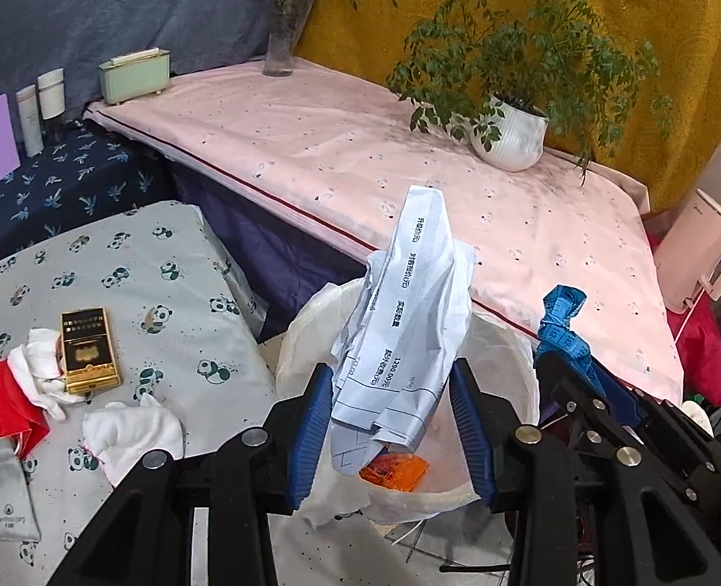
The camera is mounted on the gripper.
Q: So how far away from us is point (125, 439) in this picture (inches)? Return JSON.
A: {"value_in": 7.6}
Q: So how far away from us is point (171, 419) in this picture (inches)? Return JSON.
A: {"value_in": 9.1}
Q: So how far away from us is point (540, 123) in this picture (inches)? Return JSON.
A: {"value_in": 21.9}
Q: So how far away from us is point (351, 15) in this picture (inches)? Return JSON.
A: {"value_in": 32.6}
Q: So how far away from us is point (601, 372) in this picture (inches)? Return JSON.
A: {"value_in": 5.9}
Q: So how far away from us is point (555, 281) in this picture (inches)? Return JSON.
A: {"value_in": 16.0}
